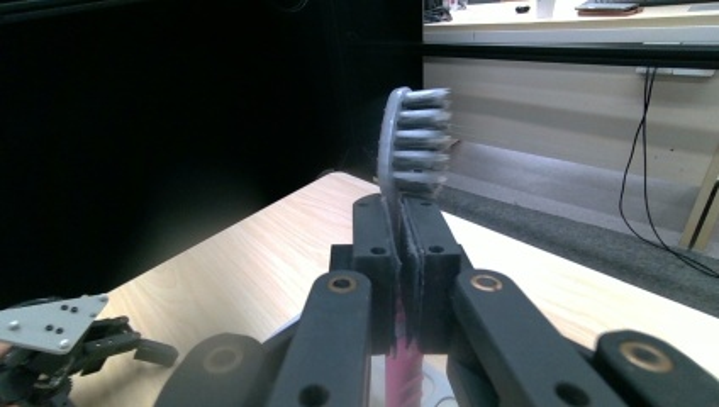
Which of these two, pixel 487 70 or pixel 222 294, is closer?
pixel 222 294

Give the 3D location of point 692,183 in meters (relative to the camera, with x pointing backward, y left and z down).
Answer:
(-1.145, -1.045, -0.059)

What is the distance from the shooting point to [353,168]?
159.7 cm

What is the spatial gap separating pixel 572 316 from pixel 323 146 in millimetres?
1300

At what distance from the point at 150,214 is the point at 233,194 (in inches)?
10.99

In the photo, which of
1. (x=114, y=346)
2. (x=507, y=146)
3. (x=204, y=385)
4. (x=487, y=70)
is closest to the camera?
(x=204, y=385)

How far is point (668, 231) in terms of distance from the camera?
1326 millimetres

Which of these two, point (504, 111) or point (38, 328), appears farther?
point (504, 111)

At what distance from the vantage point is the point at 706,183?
1.12 m

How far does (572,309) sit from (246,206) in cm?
120.8

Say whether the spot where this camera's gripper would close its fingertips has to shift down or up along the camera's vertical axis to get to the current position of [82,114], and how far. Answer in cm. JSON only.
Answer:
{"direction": "up", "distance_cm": 24.0}

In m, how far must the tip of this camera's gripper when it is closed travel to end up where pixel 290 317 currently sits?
0.35

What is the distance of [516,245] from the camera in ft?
1.53

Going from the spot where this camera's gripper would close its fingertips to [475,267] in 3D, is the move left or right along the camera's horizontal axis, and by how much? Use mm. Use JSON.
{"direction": "right", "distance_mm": 132}

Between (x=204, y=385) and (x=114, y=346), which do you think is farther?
(x=114, y=346)

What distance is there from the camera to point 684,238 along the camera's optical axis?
1.25 m

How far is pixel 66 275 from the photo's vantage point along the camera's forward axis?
1.05 meters

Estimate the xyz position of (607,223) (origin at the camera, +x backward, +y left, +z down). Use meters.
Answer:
(-1.419, -0.966, 0.078)

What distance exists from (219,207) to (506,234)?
3.671 ft

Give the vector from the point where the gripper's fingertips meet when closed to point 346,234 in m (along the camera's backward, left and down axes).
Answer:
(-0.431, 0.027, 0.040)

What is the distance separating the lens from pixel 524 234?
1483mm

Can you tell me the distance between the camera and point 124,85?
1016 mm

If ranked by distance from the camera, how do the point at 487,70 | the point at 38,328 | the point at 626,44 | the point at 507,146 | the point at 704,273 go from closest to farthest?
the point at 38,328 → the point at 626,44 → the point at 704,273 → the point at 487,70 → the point at 507,146

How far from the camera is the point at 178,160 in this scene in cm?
116.3

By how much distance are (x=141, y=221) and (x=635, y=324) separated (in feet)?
4.03

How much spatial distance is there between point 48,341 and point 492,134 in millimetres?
1585

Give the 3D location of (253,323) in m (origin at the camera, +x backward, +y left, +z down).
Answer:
(-0.427, 0.122, 0.140)
